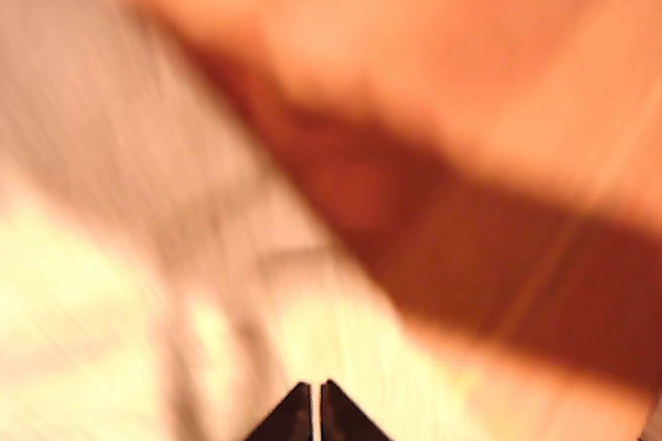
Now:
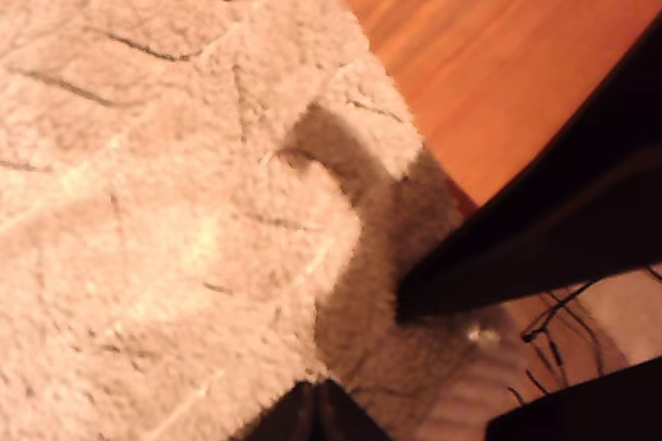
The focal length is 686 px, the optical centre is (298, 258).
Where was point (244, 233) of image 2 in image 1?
out of view
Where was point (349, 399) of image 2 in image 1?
on the gripper
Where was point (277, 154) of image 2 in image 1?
out of view
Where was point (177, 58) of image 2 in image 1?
hidden
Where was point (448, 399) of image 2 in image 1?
out of view
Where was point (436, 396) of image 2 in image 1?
out of view
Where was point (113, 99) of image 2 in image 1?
out of view
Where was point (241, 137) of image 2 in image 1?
out of view
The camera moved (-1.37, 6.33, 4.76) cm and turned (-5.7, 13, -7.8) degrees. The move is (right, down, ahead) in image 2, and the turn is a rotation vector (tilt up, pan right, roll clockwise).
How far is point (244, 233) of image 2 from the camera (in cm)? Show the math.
Same point in image 1: out of view, so can't triangulate
Depth by eye ≈ 13.4 cm
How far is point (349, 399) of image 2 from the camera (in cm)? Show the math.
Same point in image 1: it moves with the camera, so can't triangulate
Depth by eye ≈ 12.3 cm
